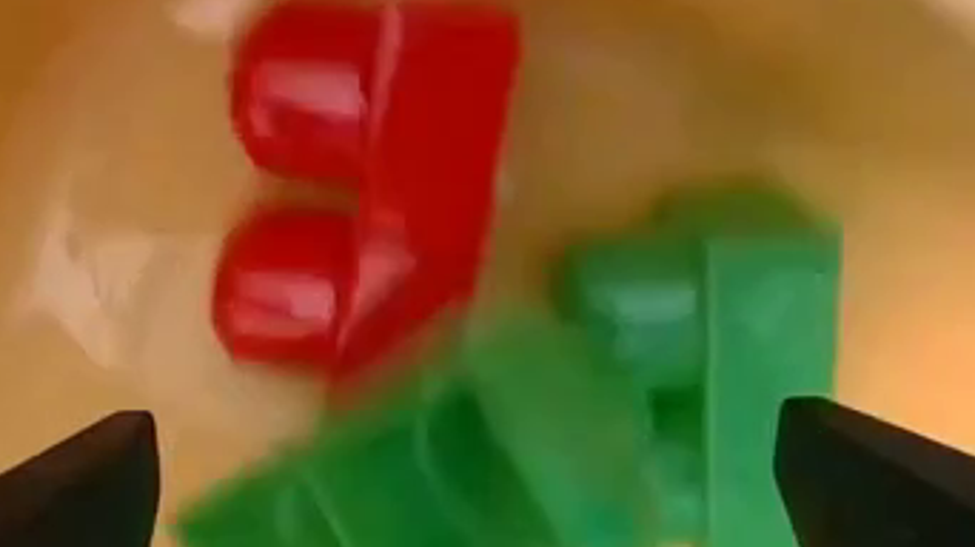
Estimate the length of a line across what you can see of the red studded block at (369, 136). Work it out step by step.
True size: about 5.4 cm
Edge pixels: (350, 375), (380, 3)
Apparent size = sqrt((380 - 350)^2 + (375 - 3)^2) = 373 px
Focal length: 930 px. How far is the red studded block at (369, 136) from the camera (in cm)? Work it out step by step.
Distance = focal length * true size / apparent size = 930 * 5.4 / 373 = 13.5 cm
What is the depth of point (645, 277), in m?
0.139
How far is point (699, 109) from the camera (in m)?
0.157
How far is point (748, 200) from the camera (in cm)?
16.2
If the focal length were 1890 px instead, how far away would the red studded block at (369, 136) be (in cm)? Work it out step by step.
Distance = focal length * true size / apparent size = 1890 * 5.4 / 373 = 27.4 cm
